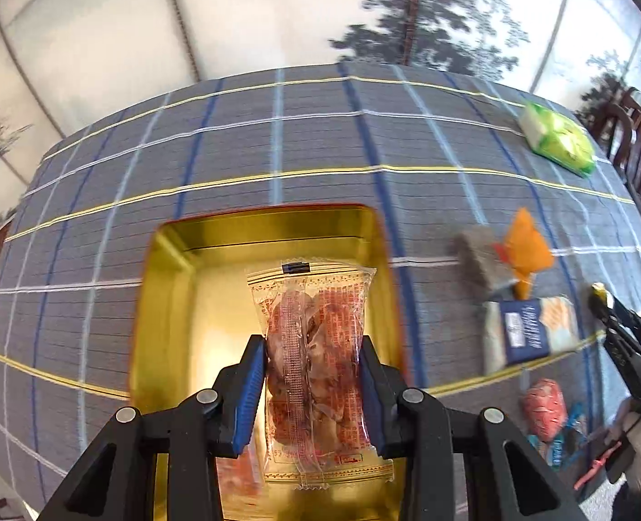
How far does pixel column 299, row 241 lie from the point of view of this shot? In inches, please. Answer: Approximately 9.5 in
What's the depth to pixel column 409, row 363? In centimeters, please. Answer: Approximately 19.3 cm
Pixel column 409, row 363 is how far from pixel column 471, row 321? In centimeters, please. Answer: Approximately 6.7 cm
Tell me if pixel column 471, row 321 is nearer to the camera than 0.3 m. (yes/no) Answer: Yes
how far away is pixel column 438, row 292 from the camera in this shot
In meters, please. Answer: Approximately 0.219 m
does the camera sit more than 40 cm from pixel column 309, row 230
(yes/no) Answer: No
